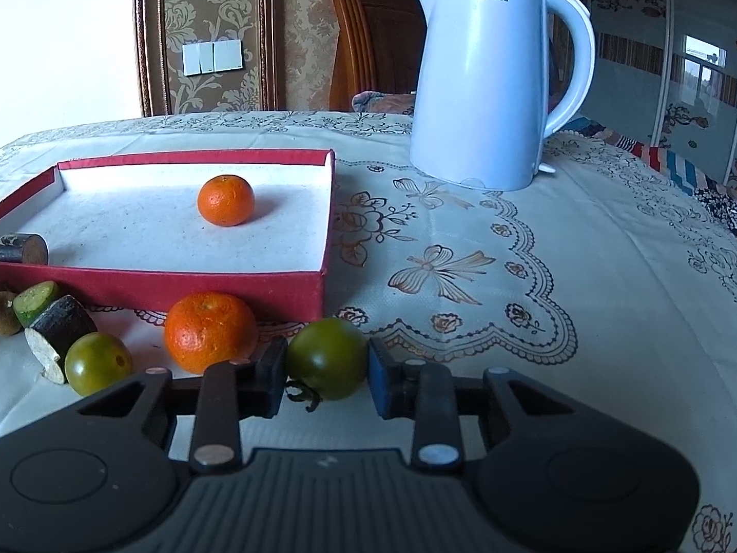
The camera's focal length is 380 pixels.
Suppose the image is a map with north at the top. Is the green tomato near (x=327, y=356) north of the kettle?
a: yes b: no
b: no
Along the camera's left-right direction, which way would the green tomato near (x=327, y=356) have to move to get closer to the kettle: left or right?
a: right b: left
a: right
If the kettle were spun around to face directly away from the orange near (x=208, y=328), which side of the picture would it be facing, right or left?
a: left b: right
b: right
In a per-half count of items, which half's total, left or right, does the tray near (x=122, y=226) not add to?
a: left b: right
b: right
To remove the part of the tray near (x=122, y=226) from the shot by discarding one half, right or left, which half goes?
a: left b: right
a: left
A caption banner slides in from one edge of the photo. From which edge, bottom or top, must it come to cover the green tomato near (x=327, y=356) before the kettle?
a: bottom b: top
a: bottom
